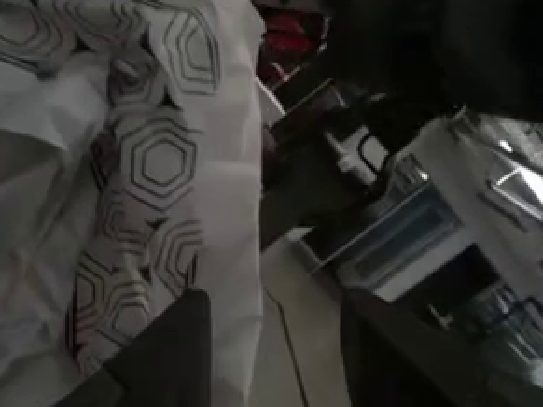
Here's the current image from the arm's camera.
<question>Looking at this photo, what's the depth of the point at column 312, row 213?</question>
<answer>~583 mm</answer>
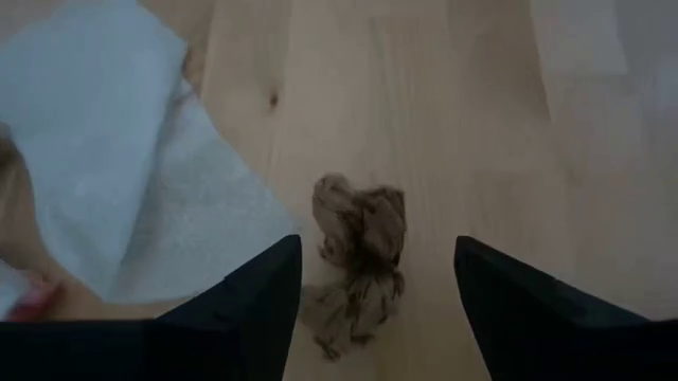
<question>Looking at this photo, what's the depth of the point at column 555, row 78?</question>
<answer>~169 mm</answer>
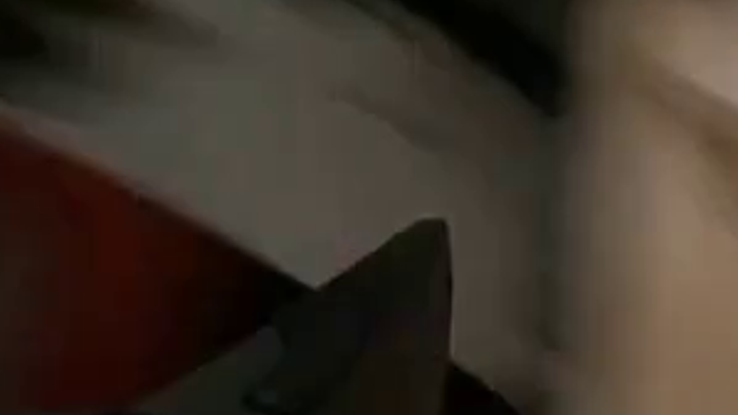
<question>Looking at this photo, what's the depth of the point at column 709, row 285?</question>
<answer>~527 mm</answer>
